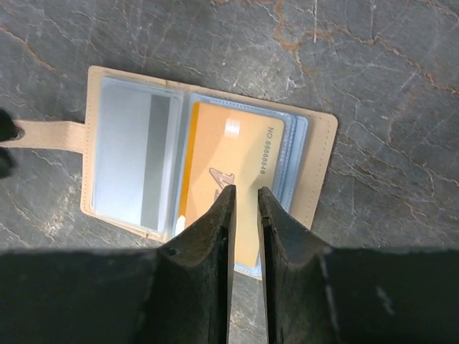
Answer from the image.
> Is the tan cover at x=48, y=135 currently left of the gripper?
yes
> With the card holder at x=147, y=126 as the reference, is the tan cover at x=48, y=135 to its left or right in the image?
left
